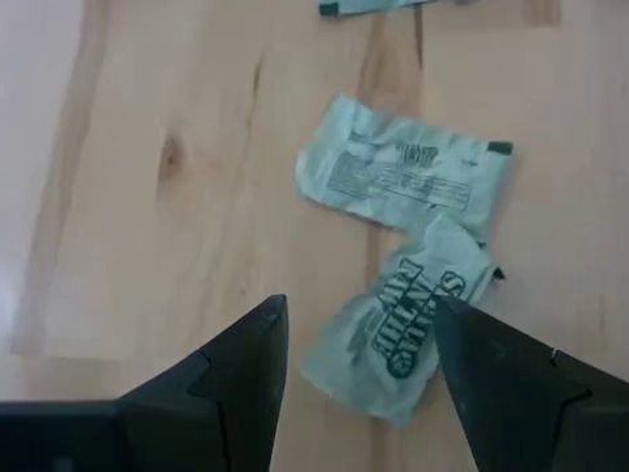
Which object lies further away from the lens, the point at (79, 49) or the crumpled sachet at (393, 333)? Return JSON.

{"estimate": "point at (79, 49)"}

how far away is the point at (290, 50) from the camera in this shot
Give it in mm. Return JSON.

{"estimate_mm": 149}

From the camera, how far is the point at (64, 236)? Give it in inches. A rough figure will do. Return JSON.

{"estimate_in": 6}

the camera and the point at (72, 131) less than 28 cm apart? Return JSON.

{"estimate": true}

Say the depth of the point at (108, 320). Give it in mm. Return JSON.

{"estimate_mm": 135}

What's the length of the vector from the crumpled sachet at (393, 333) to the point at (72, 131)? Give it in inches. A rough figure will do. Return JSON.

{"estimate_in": 5}

